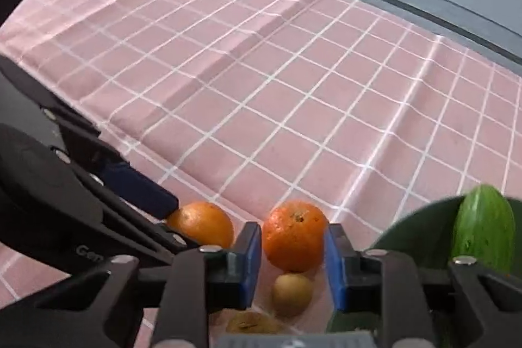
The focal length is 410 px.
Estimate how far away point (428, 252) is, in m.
0.21
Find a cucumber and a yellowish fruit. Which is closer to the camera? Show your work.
Cucumber: at (484, 231), depth ≈ 17.9 cm
Yellowish fruit: at (293, 291), depth ≈ 22.0 cm
Depths: 17.9 < 22.0
Closer to the camera: cucumber
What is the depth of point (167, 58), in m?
0.37
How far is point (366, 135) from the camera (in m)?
0.34
